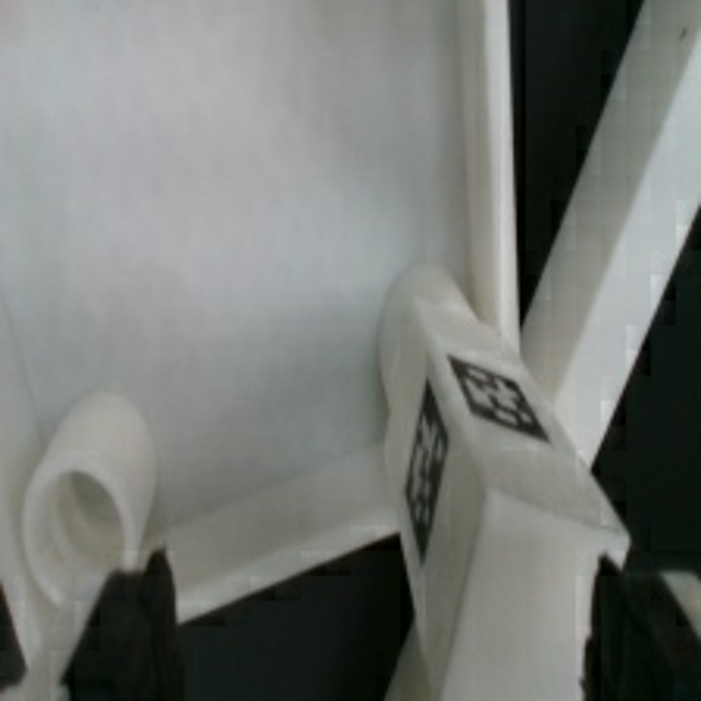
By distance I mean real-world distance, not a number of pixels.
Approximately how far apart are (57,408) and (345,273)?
0.334ft

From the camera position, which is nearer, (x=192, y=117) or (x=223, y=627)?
(x=192, y=117)

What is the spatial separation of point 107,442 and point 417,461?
0.097 m

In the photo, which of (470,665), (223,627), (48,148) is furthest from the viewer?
(223,627)

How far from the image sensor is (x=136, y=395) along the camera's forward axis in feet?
0.567

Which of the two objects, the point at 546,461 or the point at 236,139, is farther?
the point at 236,139

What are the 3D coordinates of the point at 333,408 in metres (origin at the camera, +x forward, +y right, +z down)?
(0.183, -0.008, 0.013)

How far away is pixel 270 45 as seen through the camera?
0.508ft

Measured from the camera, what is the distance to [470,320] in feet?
0.501

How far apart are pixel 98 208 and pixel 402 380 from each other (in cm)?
10.1

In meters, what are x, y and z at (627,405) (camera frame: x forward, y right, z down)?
(0.200, 0.110, 0.014)

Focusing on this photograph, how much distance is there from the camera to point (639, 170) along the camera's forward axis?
152mm

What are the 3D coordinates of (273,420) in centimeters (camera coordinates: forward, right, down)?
(18.1, -3.0, 1.6)

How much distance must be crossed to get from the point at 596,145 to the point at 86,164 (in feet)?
0.556

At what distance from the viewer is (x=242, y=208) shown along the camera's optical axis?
0.164 metres

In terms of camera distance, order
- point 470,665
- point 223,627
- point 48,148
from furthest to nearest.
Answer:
point 223,627 > point 48,148 > point 470,665

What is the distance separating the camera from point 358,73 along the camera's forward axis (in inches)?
6.29

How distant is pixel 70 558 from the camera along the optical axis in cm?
16.0

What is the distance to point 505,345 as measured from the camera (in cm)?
14.9

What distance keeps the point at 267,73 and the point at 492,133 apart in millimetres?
70

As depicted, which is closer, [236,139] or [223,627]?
[236,139]

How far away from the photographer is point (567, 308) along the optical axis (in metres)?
0.168
